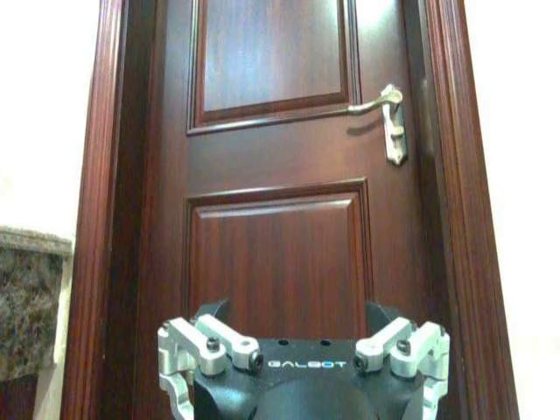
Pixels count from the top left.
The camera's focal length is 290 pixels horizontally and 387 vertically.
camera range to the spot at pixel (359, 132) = 66.8 cm
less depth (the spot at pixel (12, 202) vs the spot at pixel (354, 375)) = the spot at pixel (354, 375)
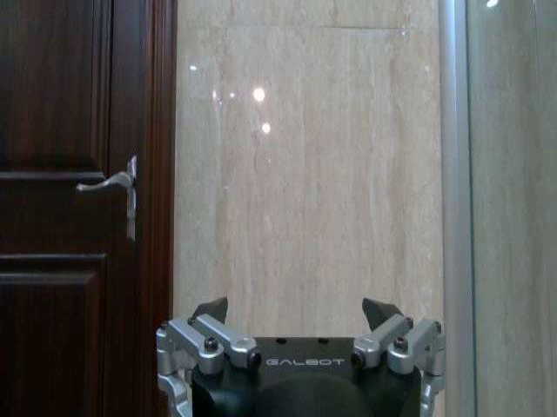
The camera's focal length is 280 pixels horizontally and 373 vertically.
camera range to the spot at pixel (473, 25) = 51.6 cm
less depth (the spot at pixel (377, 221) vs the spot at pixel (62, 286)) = the spot at pixel (377, 221)
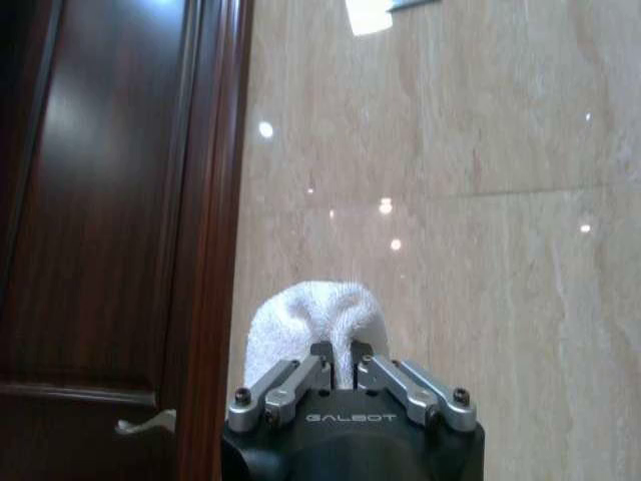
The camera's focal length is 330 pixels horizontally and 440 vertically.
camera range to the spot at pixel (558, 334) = 32.5 cm
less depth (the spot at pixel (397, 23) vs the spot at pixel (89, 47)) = the spot at pixel (397, 23)
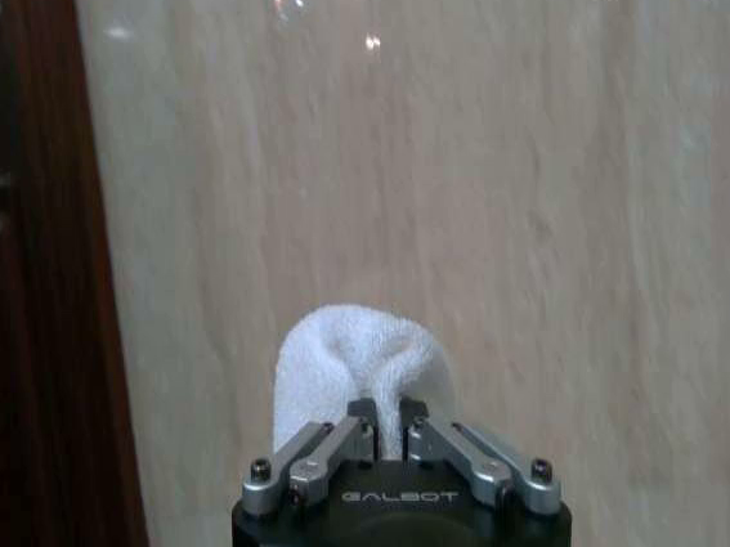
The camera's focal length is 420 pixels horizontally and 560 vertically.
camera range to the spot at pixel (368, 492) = 13.4 cm
